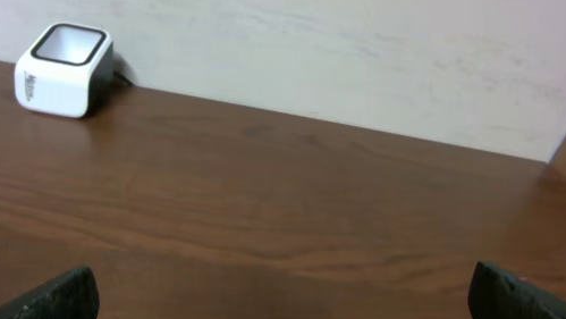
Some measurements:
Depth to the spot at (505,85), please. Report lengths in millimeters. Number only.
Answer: 581
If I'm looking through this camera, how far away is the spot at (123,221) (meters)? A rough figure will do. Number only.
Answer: 0.33
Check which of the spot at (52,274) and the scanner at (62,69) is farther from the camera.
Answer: scanner at (62,69)
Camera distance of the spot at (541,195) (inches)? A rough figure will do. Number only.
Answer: 21
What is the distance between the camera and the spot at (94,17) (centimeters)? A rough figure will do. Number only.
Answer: 54
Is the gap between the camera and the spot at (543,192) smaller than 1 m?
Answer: yes
